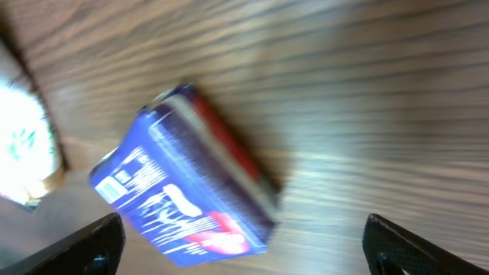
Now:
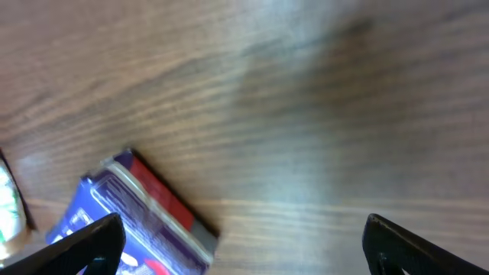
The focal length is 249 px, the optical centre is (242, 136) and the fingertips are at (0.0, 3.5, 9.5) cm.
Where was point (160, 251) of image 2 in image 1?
[228, 204]
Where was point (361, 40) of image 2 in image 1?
out of view
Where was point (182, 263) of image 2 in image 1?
[251, 219]
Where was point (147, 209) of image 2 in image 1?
[211, 155]
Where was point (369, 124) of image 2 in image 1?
out of view
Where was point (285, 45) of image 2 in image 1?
out of view
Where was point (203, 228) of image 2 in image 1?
[268, 182]
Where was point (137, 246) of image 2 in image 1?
[202, 196]
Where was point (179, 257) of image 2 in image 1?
[248, 212]
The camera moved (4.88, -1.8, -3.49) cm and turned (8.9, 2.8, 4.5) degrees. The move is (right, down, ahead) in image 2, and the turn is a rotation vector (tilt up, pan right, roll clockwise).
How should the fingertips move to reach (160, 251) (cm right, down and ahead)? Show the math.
In image 1: (228, 204)
Lens distortion: small
Without the rotation = (228, 204) rotated by (-8.9, -2.8, -4.5) degrees = (222, 250)
Parallax in x = 222 - 160 = 62 px
Pixels from centre = 222 - 242 = -20 px
Depth = (focal length * move right - pixels from centre * move ahead) / parallax = (249 * 4.88 - (-20) * (-3.49)) / 62 = (1215.12 - 69.8) / 62 = 1145.32 / 62 = 18.5 cm
Right of the camera: about -6.1 cm
Down from the camera: about 8.7 cm
Offset = (right, down, depth) - fingertips = (-6.1, 8.7, 18.5) - (0.0, 3.5, 9.5) = (-6.1, 5.2, 9.0) cm
Is that point where the fingertips would close? no
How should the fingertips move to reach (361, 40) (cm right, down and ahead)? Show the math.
In image 1: out of view, so can't triangulate
Depth: about 13.4 cm
Right of the camera = (x - centre x) * depth / focal length = (361 - 242) * 13.4 / 249 = 6.4 cm
Down from the camera = (y - centre y) * depth / focal length = (40 - 136) * 13.4 / 249 = -5.2 cm
Offset = (right, down, depth) - fingertips = (6.4, -5.2, 13.4) - (0.0, 3.5, 9.5) = (6.4, -8.7, 3.9) cm
Is that point where the fingertips would close? no
